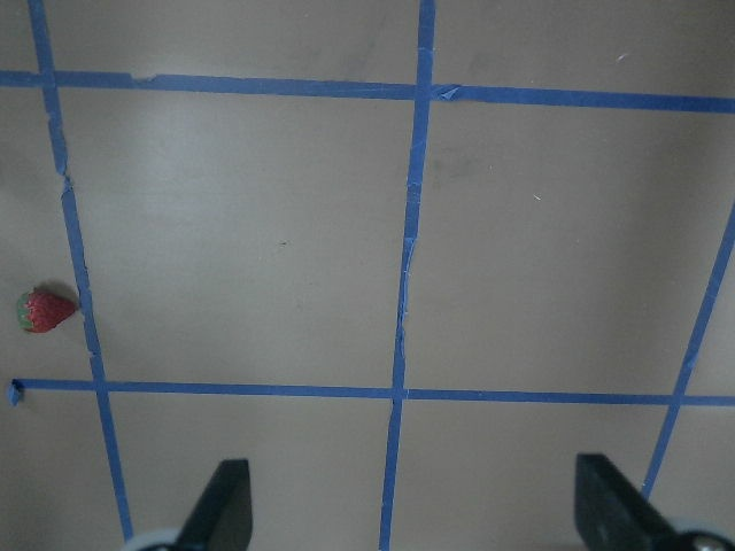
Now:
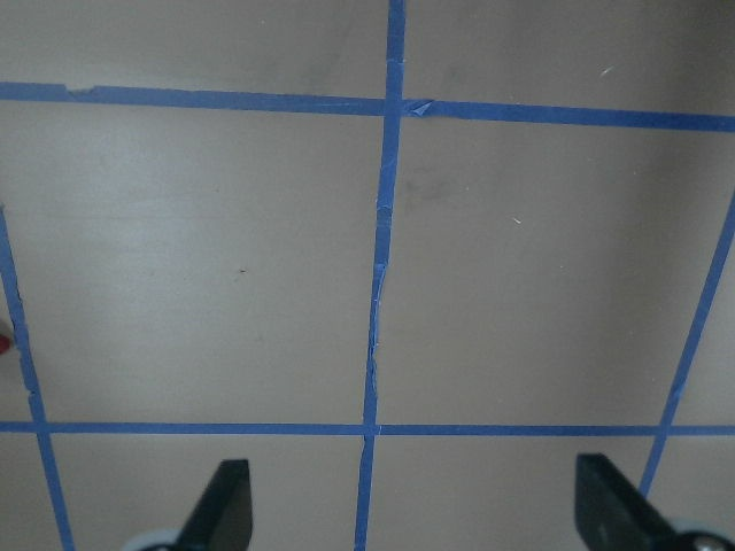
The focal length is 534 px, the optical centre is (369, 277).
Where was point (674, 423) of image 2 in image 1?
[687, 393]
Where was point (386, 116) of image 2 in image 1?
[417, 100]
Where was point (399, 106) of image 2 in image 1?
[428, 90]
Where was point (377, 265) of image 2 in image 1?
[406, 239]
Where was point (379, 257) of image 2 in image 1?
[409, 231]
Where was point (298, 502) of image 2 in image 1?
[330, 461]
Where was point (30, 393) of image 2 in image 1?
[91, 354]
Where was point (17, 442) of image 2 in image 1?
[79, 399]
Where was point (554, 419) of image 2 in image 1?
[571, 387]
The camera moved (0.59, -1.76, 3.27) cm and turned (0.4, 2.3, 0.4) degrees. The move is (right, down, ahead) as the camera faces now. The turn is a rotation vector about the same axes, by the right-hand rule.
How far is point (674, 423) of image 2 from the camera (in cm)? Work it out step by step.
Match in image 1: (687, 393)
Lens distortion: small
With the camera's turn undone = (687, 393) rotated by (-0.4, -2.3, -0.4) degrees = (660, 392)
Disparity in y = 392 − 423 = -31 px
Pixels from centre = 392 − 277 = 115 px
Depth = (focal length × move down − pixels from centre × move ahead) ÷ disparity = (534 × (-1.76) − 115 × 3.27) ÷ (-31) = (-939.84 − 376.05) ÷ (-31) = -1315.89 ÷ (-31) = 42.4 cm
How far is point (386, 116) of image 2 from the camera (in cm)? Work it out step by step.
Match in image 1: (417, 100)
Lens distortion: small
With the camera's turn undone = (417, 100) rotated by (-0.4, -2.3, -0.4) degrees = (394, 104)
Disparity in y = 104 − 116 = -12 px
Pixels from centre = 104 − 277 = -173 px
Depth = (focal length × move down − pixels from centre × move ahead) ÷ disparity = (534 × (-1.76) − (-173) × 3.27) ÷ (-12) = (-939.84 − (-565.71)) ÷ (-12) = -374.13 ÷ (-12) = 31.2 cm
